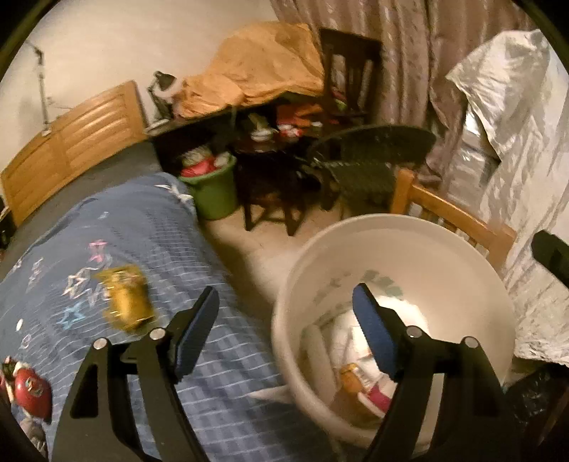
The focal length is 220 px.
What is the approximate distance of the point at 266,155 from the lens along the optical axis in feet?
2.764

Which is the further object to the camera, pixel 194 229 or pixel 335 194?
pixel 335 194

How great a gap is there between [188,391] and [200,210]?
1180 mm

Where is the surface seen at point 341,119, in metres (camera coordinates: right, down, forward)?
(0.296, -0.626, 1.038)

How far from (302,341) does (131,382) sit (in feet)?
0.759

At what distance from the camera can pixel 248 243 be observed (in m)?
1.077

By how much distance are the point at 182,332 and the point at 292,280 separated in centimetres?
14.0

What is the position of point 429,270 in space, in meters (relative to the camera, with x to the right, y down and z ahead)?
(0.199, 0.051, 0.256)

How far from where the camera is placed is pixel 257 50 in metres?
0.981

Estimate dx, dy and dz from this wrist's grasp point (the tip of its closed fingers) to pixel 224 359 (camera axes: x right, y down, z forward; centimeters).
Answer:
(-5.3, 7.2, 2.9)

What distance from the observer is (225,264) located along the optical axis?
987 mm

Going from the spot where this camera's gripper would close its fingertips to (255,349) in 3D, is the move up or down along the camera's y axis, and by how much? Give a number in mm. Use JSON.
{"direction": "down", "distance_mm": 70}

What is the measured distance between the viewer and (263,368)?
0.162 metres

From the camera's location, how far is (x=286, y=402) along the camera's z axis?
5.38 inches

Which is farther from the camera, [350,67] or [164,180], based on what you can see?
[350,67]

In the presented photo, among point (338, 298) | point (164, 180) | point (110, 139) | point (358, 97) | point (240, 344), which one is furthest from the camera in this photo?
point (110, 139)

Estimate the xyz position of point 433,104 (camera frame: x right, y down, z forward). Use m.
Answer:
(0.666, -0.594, 0.693)

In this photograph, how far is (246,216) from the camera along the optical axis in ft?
3.660

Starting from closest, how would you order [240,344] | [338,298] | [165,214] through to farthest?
[240,344], [338,298], [165,214]

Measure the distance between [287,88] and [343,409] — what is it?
123.7 centimetres

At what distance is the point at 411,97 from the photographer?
0.728 m

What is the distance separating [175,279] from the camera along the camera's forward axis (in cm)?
24.1

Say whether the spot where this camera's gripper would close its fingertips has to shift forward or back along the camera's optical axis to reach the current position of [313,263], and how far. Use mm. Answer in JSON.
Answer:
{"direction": "forward", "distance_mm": 108}

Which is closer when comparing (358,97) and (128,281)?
(128,281)

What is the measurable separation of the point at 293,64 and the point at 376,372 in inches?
53.57

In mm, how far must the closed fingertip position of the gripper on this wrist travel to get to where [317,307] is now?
193

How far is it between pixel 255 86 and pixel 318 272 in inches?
48.95
